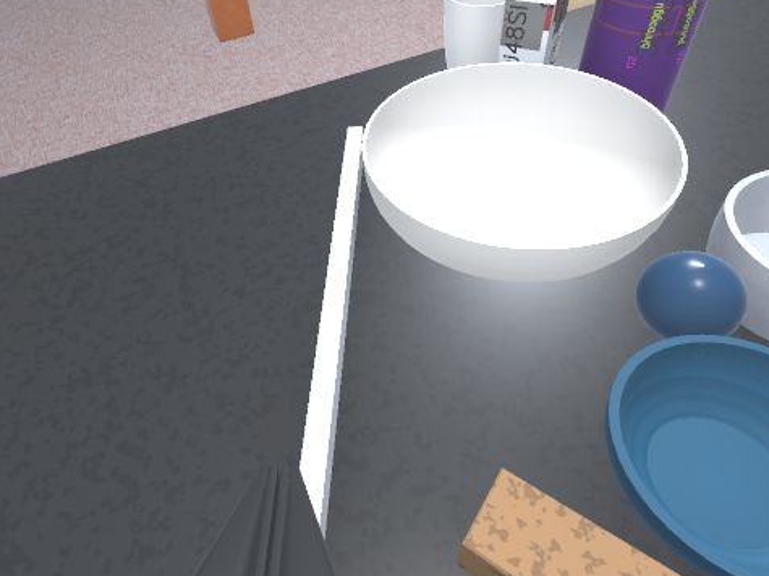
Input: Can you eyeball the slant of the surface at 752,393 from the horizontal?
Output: Roughly 52 degrees
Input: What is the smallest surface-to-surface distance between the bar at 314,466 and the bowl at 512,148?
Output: Roughly 0.5in
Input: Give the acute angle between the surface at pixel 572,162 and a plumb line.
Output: Roughly 55 degrees
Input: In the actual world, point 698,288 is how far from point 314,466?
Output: Roughly 6.4in
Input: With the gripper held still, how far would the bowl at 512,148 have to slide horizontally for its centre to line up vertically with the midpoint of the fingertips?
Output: Roughly 8.0in
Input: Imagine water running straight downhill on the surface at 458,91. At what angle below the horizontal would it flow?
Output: Roughly 79 degrees
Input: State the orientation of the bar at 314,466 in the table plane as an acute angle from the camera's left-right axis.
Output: Roughly 88 degrees
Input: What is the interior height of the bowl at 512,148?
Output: Roughly 1.8in
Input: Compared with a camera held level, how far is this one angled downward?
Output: Roughly 51 degrees
